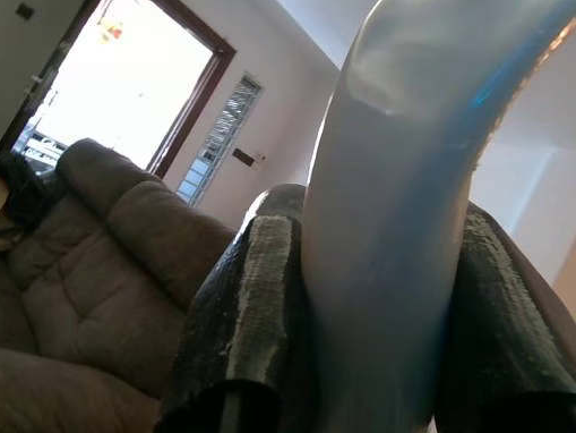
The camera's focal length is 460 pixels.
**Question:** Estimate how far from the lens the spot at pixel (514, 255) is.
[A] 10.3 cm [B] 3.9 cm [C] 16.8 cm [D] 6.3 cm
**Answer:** D

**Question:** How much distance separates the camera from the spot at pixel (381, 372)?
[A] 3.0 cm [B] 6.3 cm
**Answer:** B

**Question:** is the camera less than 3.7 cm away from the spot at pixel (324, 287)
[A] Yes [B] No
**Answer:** B

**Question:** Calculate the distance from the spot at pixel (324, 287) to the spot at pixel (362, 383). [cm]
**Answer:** 1.5 cm.

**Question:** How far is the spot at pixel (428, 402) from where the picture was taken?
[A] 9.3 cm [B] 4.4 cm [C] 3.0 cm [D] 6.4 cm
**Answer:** D

